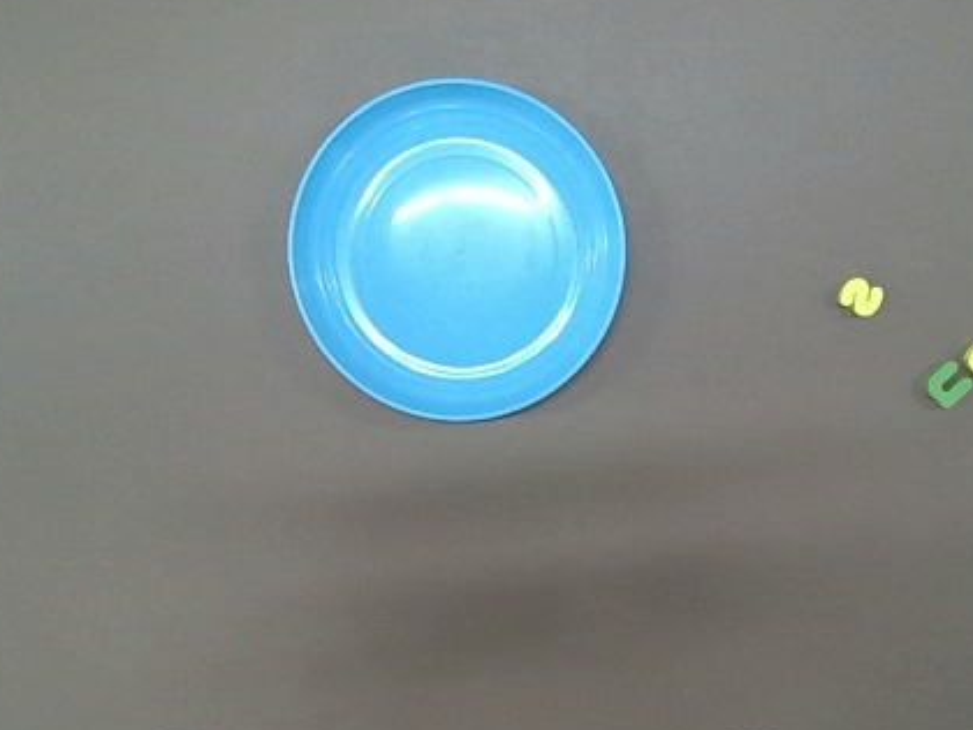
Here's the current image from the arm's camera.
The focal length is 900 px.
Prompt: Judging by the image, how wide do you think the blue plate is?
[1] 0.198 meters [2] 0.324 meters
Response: [1]

